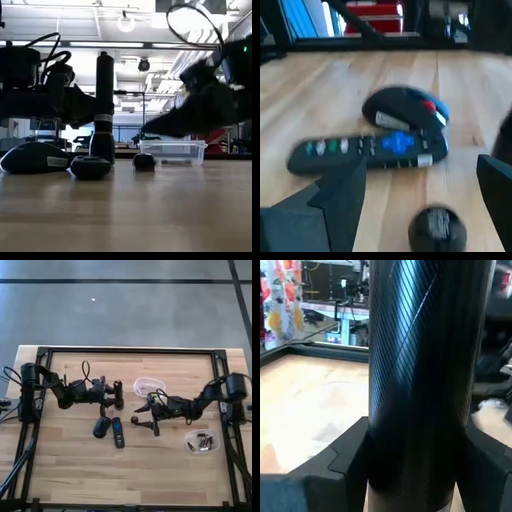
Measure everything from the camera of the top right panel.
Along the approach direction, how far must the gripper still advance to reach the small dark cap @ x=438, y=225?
0.007m
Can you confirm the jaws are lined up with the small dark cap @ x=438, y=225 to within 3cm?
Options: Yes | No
No
